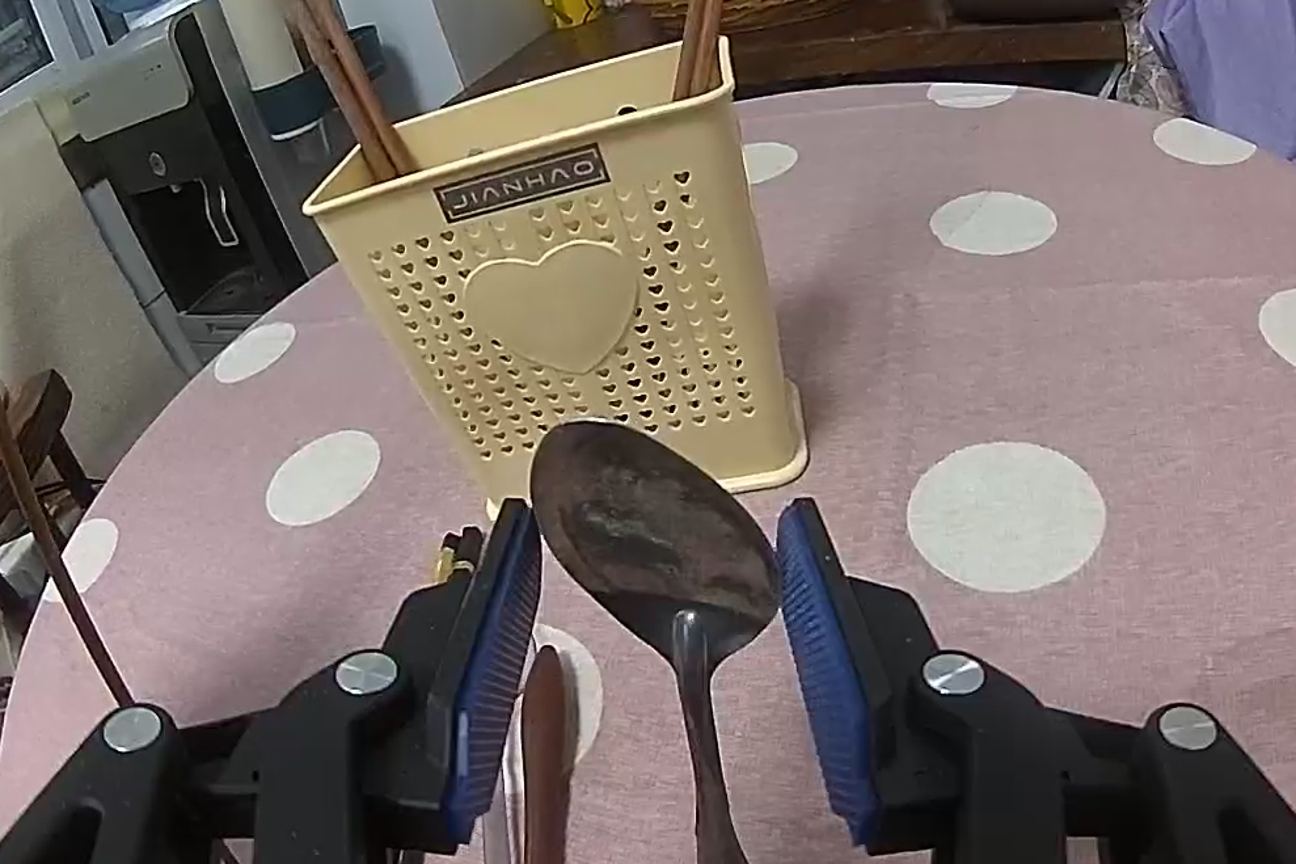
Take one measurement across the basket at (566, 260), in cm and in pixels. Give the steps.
True size ≈ 13.0 cm
Opposite edges: (384, 334), (763, 257)
Apparent size = √((763 − 384)² + (334 − 257)²) = 387 px
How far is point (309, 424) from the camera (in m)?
0.43
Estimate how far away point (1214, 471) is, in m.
0.23
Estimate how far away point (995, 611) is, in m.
0.23
